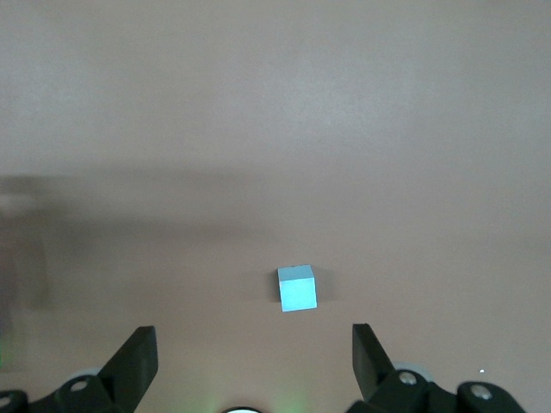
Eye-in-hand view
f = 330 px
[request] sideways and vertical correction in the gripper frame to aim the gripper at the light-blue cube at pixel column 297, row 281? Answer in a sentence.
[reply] Aligning the claw with the light-blue cube at pixel column 297, row 281 in the tool frame takes 4.9 cm to the right and 11.8 cm down.
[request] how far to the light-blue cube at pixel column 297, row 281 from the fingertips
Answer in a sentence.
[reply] The gap between the jaw tips and the light-blue cube at pixel column 297, row 281 is about 42.7 cm.
